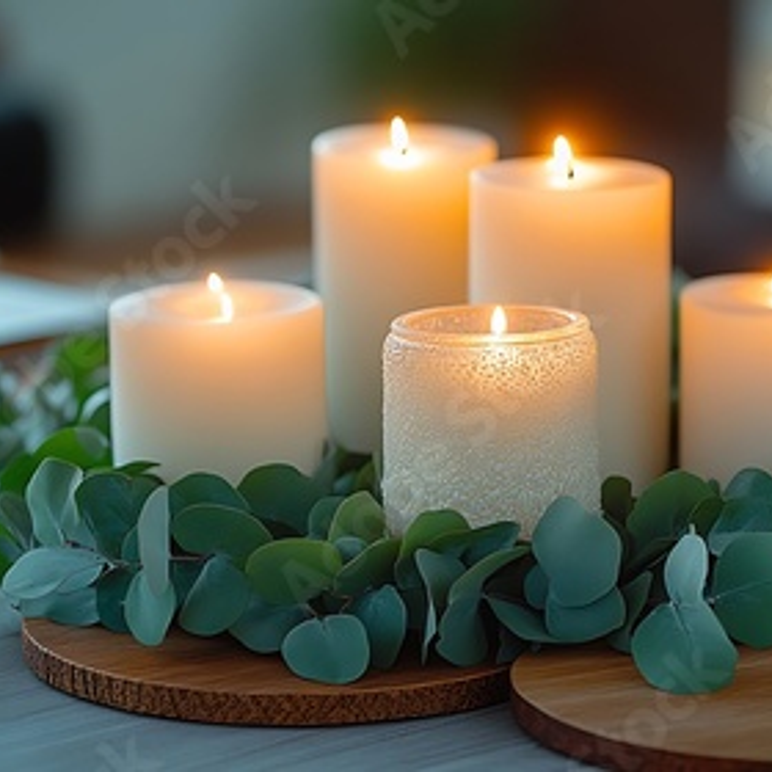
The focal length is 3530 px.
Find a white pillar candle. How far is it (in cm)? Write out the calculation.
Location: (591, 277)
Opposite edges: (536, 158), (665, 470)
Apparent size = √((665 − 536)² + (470 − 158)²) = 338 px
Physical size ≈ 12.8 cm
Depth = focal length × physical size ÷ apparent size = 3530 × 12.8 ÷ 338 = 133.7 cm
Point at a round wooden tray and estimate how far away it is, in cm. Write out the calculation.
Location: (244, 682)
Opposite edges: (28, 660), (503, 698)
Apparent size = √((503 − 28)² + (698 − 660)²) = 477 px
Physical size ≈ 16.5 cm
Depth = focal length × physical size ÷ apparent size = 3530 × 16.5 ÷ 477 = 122.1 cm
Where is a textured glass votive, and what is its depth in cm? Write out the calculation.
Location: (489, 414)
Opposite edges: (384, 492), (591, 334)
Apparent size = √((591 − 384)² + (492 − 334)²) = 260 px
Physical size ≈ 9.2 cm
Depth = focal length × physical size ÷ apparent size = 3530 × 9.2 ÷ 260 = 124.9 cm
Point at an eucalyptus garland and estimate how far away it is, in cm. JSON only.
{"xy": [486, 577], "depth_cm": 122.4}
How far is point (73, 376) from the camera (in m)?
1.514
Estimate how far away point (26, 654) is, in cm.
127.7
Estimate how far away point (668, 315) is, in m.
1.368
